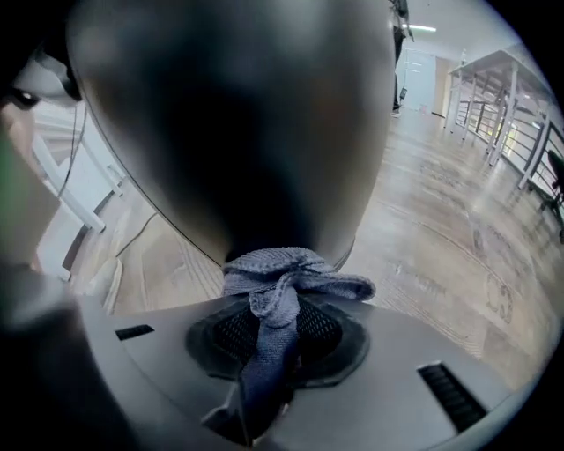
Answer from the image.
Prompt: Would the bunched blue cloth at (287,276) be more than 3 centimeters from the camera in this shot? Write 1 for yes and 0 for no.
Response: 1

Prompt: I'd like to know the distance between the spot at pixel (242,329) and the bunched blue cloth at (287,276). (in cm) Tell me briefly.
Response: Around 4.5 centimeters, point to point.

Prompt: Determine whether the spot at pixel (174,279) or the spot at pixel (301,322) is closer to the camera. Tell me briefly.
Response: Should be the spot at pixel (301,322).

